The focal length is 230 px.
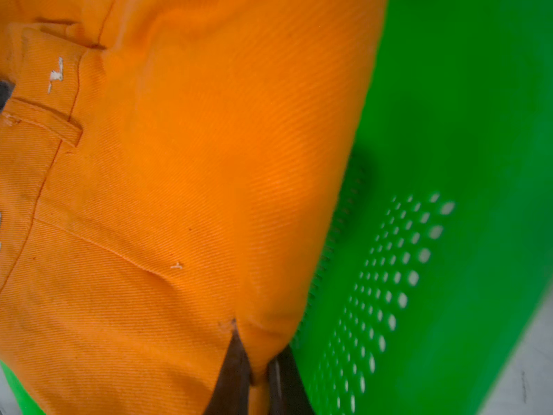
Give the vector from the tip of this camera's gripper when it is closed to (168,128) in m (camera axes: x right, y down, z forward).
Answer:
(-0.040, -0.082, 0.002)

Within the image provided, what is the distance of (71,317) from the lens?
12.2 cm

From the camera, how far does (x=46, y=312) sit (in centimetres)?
12.7

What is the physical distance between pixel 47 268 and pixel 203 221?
0.375 ft

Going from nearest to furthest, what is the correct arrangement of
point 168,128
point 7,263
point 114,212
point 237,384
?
point 237,384
point 168,128
point 114,212
point 7,263

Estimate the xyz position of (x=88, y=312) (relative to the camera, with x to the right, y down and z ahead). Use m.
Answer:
(-0.103, 0.053, 0.119)

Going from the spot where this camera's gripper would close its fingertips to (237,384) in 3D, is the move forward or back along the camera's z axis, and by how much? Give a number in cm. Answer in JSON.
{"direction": "back", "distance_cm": 3.1}

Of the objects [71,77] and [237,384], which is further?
[71,77]

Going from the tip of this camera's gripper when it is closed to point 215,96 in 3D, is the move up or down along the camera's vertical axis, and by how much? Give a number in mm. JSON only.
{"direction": "up", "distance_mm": 84}

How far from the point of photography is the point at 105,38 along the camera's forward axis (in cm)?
12.4

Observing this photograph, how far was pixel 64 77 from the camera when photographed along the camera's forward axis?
0.135 metres

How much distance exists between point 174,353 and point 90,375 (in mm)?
51

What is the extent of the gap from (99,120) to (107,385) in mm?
134

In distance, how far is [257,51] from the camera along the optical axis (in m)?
0.060

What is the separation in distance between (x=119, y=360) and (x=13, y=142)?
15.9 centimetres

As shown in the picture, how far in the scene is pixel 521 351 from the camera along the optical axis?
0.405ft

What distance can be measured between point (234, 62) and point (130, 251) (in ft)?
0.333

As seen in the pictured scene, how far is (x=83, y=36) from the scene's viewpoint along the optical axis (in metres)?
0.131

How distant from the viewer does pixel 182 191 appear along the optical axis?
0.102m

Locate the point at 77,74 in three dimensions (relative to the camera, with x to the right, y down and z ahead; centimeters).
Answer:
(-12.2, -7.5, 13.3)

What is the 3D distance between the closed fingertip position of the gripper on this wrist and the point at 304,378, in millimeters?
44

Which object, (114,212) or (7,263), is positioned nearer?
(114,212)

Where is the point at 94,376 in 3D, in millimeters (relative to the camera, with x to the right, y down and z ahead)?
(-95, 82, 114)

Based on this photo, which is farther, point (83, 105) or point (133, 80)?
point (83, 105)

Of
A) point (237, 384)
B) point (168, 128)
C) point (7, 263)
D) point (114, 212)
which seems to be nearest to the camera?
point (237, 384)

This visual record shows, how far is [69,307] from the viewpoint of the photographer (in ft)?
0.403

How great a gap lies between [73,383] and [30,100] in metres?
0.167
